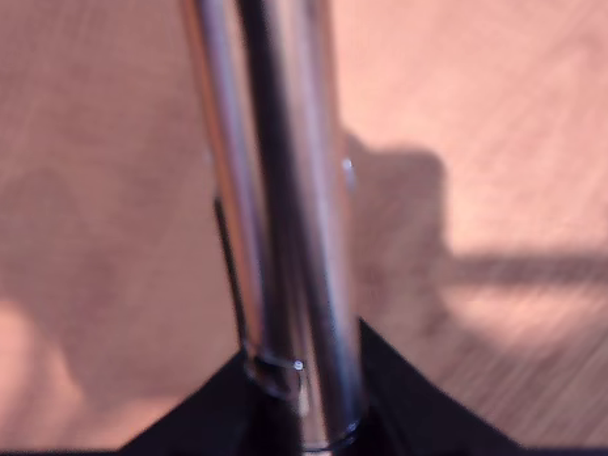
<question>What depth would a depth sensor at the camera report for the surface at (376, 210)?
A: 27.1 cm
B: 14.1 cm</question>
<answer>B</answer>
<question>is the metallic laser pointer seen at (292, 172) nearer to camera compared to the surface at (153, 260)
A: Yes
B: No</question>
<answer>A</answer>
<question>What's the length of the vector from the metallic laser pointer seen at (292, 172) to the surface at (376, 210)?
A: 7.8 cm
B: 3.8 cm
C: 1.8 cm</question>
<answer>A</answer>
<question>What is the true 3D distance from the surface at (378, 372) to the surface at (444, 341)?
A: 5.3 cm
B: 2.7 cm</question>
<answer>A</answer>
